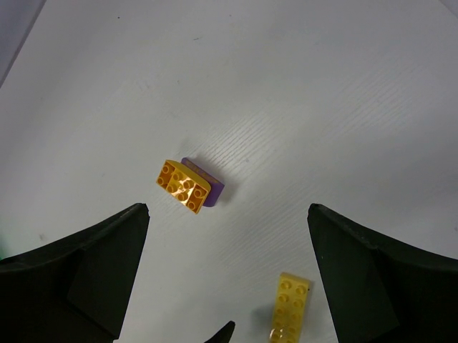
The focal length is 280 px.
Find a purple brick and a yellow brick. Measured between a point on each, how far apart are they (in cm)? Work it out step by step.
Purple brick: pixel (217, 185), depth ≈ 32.0 cm
Yellow brick: pixel (293, 287), depth ≈ 29.8 cm
Difference in the image plane ≈ 13.5 cm
Depth difference = 32.0 − 29.8 = 2.2 cm
Total distance = √(difference in the image plane² + depth difference²) = √(13.5² + 2.2²) = 13.7 cm
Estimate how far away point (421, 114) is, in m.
0.241
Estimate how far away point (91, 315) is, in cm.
9.1
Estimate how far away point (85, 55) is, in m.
0.402
